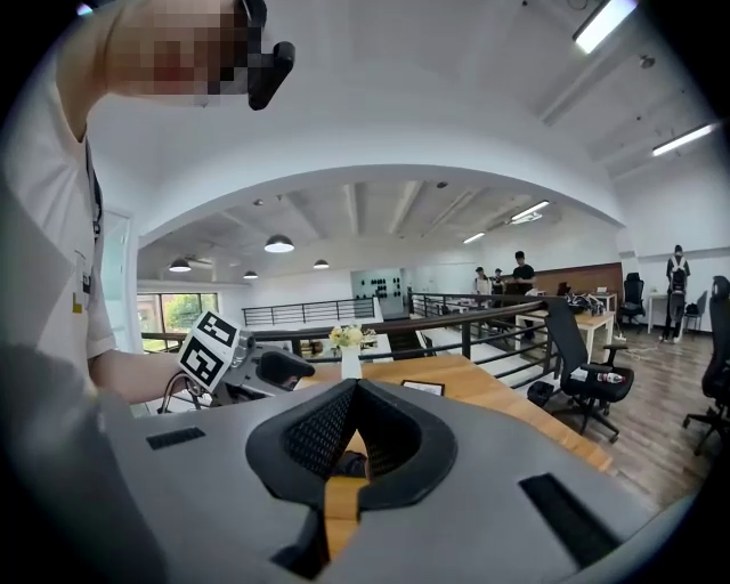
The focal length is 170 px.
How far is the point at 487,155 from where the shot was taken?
3.750 ft

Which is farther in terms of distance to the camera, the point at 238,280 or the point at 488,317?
the point at 238,280

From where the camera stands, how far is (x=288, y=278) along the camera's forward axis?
6.771m

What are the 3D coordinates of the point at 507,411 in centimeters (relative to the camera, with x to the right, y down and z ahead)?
(53.1, 43.9, 45.5)

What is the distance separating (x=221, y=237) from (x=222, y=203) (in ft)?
15.020

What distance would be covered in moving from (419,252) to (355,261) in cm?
254.0

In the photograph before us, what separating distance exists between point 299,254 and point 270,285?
6.009 feet

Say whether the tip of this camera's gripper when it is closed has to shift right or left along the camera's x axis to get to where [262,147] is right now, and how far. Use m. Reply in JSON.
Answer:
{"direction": "left", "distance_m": 0.887}

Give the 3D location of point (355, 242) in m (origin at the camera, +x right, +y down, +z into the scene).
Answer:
(-0.316, -1.947, 6.516)

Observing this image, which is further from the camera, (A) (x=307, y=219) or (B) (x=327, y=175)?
(A) (x=307, y=219)

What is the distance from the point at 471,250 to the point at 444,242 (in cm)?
130.7

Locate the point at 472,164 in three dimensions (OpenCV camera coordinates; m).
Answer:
(0.938, -1.101, 1.140)

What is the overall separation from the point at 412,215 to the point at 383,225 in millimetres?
1171

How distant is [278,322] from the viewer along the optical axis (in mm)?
6888

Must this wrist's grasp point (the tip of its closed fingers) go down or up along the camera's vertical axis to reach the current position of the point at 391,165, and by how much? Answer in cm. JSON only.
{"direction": "up", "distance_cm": 103.1}

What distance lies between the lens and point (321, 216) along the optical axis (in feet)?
15.607

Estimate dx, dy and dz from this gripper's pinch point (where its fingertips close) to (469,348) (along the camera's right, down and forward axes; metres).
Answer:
(0.827, 0.378, 1.082)

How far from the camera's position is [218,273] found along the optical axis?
412.3cm

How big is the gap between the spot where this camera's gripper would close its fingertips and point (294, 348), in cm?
130.2

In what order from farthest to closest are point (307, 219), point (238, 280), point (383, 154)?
point (238, 280) > point (307, 219) > point (383, 154)

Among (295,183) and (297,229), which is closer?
(295,183)

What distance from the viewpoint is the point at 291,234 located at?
5.428 meters

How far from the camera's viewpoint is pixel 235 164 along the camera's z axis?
1145mm

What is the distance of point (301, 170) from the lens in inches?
44.67

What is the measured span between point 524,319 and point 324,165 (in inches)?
121.37

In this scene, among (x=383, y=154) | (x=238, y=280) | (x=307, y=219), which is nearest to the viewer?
(x=383, y=154)

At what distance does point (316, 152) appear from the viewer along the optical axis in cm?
113.6
